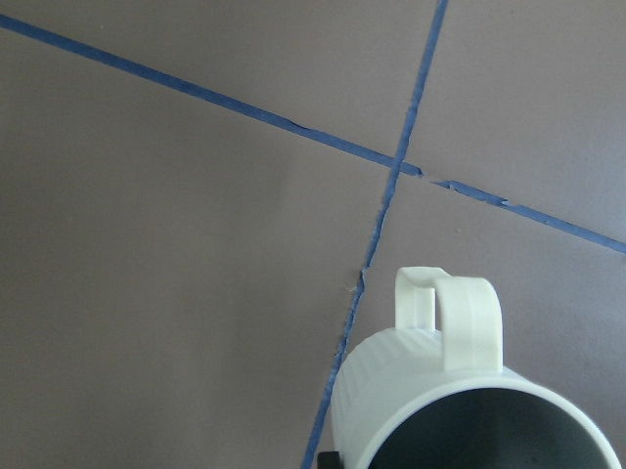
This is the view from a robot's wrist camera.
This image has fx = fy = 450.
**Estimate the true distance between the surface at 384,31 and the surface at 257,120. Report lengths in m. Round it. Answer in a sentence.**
The real-world distance between the surface at 384,31 and the surface at 257,120 is approximately 0.15 m.

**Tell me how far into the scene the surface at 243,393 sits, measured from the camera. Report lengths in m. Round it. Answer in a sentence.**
The distance from the camera to the surface at 243,393 is 0.41 m.

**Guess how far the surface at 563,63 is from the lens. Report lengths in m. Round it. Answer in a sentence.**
The camera sees the surface at 563,63 at a depth of 0.47 m.

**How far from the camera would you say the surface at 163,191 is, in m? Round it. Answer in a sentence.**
As far as I can tell, the surface at 163,191 is 0.39 m from the camera.

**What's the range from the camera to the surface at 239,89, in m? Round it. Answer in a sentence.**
The camera is separated from the surface at 239,89 by 0.40 m.

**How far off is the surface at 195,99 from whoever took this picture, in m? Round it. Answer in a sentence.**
The depth at the surface at 195,99 is 0.39 m.

